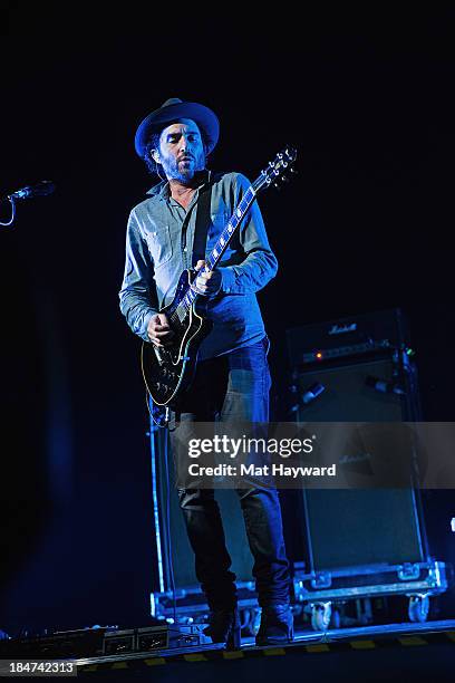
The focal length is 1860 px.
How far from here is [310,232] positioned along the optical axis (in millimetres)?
11742

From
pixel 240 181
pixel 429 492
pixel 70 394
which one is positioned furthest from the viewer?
pixel 70 394

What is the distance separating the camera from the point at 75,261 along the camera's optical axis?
40.1 ft

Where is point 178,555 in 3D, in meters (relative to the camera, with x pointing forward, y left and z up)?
(10.46, 0.27, -1.20)

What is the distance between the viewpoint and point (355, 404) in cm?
1042

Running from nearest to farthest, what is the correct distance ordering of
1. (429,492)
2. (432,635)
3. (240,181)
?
1. (432,635)
2. (240,181)
3. (429,492)

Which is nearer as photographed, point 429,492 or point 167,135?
point 167,135

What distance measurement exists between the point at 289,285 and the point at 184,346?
193 inches

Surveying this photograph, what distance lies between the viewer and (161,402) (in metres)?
7.27

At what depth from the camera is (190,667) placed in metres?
5.20

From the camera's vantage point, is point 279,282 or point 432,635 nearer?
point 432,635

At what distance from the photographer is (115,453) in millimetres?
12031

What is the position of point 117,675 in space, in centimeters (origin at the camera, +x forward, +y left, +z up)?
(538, 32, -97)

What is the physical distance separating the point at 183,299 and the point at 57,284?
506 cm

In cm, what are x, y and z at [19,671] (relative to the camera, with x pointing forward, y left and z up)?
(607, 68, -108)

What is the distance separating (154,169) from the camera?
8.41m

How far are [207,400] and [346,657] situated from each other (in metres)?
2.38

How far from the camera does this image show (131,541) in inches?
463

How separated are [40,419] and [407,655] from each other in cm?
733

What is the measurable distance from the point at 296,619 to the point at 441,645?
6.53 metres

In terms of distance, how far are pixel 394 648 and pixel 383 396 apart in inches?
218

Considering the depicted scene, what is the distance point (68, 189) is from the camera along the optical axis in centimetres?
1229
